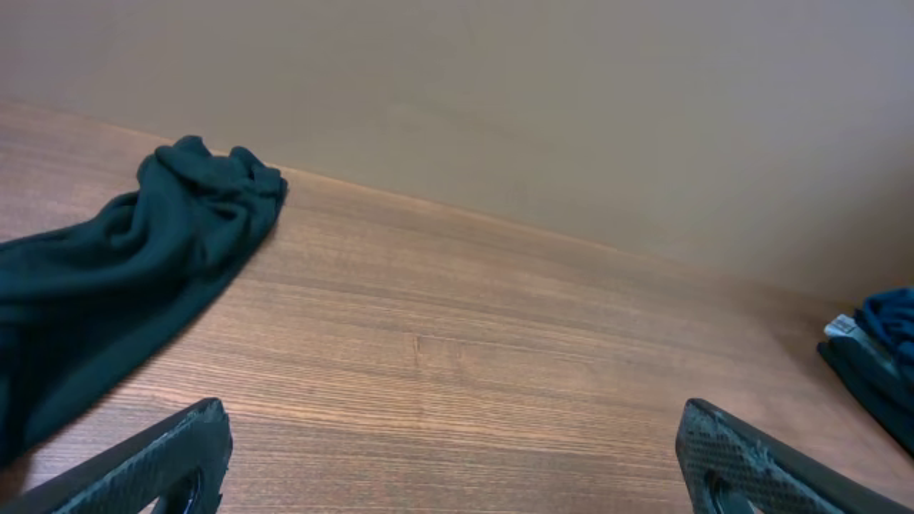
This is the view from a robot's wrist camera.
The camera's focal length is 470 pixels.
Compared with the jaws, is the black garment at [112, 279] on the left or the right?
left

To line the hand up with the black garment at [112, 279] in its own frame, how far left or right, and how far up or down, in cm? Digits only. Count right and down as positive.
(-20.9, 6.1)

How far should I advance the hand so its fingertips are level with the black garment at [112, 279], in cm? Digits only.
17.2

